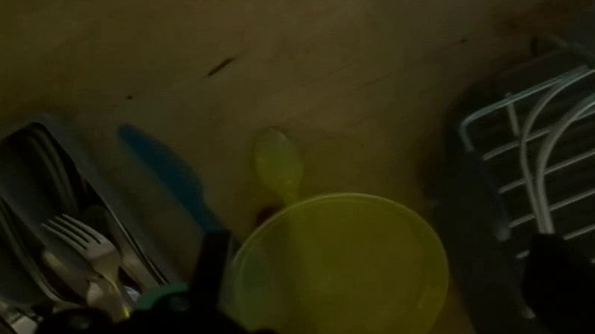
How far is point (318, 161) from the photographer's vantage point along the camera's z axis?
40.9 centimetres

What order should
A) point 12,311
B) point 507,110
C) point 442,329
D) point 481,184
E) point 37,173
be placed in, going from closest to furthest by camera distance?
point 481,184 < point 507,110 < point 37,173 < point 12,311 < point 442,329

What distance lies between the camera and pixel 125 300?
0.400m

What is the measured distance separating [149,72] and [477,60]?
0.222 meters

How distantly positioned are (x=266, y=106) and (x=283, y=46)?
0.044 meters

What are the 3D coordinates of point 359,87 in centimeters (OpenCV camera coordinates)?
(4.3, -5.5, 38.6)

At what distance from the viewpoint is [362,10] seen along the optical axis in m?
0.362

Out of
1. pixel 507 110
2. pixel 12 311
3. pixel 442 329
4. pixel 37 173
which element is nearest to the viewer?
pixel 507 110

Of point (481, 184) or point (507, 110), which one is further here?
point (507, 110)

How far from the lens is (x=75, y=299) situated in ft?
1.466

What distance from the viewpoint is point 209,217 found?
424mm

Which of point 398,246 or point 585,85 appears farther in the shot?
point 398,246

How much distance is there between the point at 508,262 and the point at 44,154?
310 millimetres

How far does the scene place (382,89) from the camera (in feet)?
1.270

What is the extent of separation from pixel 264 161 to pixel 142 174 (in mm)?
92

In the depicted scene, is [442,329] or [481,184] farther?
[442,329]

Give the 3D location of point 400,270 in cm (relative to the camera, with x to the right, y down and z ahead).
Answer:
(8.5, 8.7, 45.6)

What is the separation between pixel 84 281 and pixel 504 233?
12.66 inches

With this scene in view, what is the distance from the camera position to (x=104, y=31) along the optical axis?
356mm

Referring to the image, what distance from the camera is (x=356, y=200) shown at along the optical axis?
422mm

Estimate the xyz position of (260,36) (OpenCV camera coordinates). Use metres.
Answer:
(-0.024, -0.086, 0.365)

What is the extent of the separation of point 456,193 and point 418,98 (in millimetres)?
72

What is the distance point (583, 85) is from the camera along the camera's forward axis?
320mm
